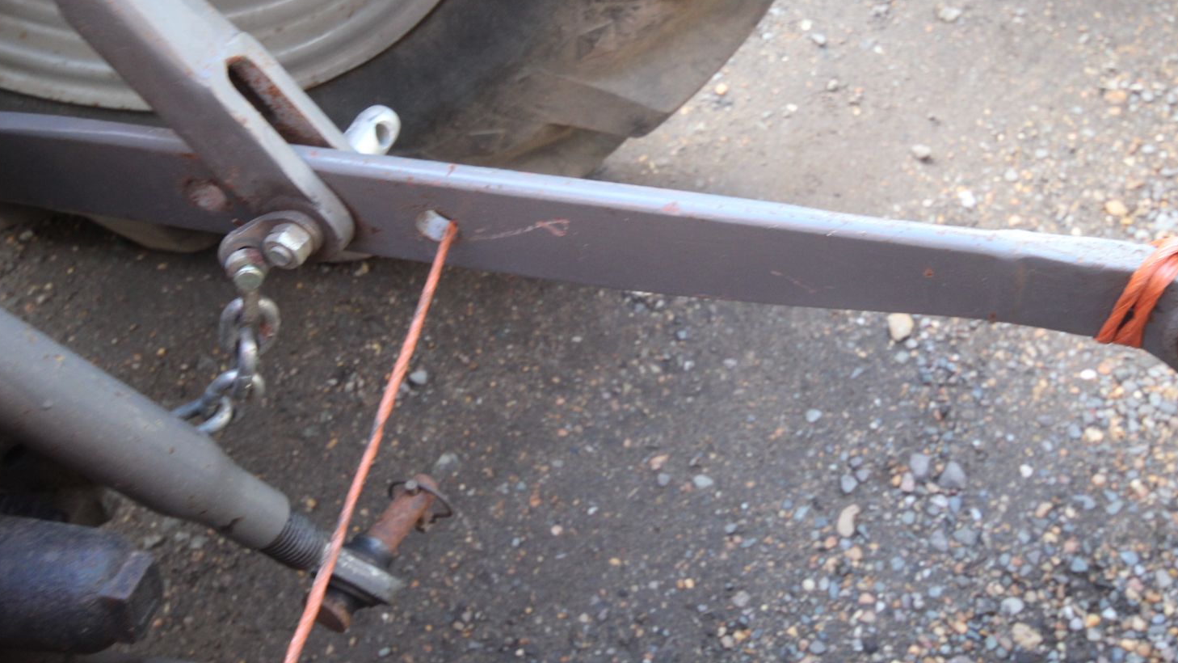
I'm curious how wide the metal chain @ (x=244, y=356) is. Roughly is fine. 3 cm
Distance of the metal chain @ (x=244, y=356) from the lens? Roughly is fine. 97 cm
